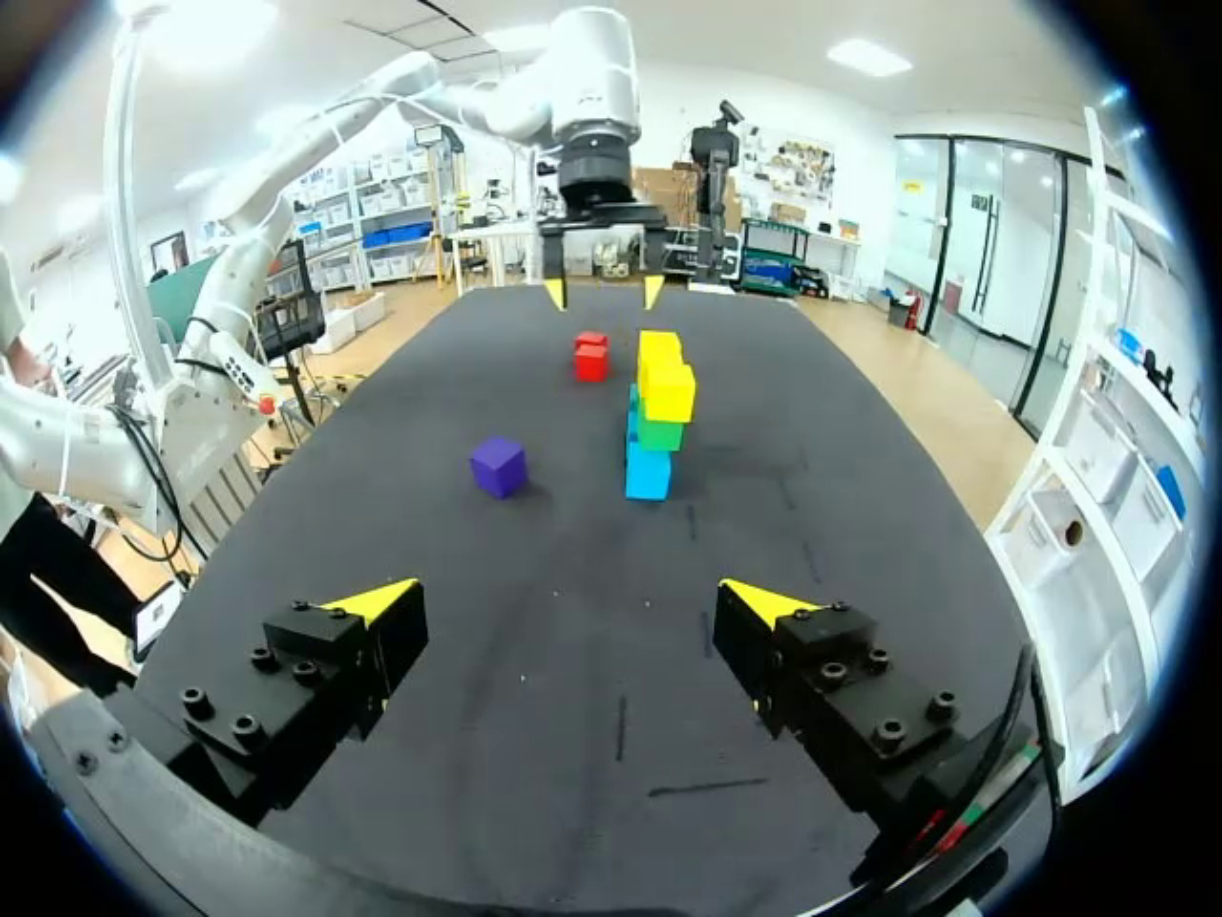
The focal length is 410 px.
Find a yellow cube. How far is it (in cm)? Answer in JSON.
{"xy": [669, 396], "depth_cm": 25.7}
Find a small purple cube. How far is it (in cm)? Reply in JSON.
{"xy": [499, 459], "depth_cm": 28.4}
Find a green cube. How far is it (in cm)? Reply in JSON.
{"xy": [655, 434], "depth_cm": 27.2}
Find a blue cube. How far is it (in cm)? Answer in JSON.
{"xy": [646, 476], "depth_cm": 28.5}
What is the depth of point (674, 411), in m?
0.262
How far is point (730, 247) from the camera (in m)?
3.473
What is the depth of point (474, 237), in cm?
206.1
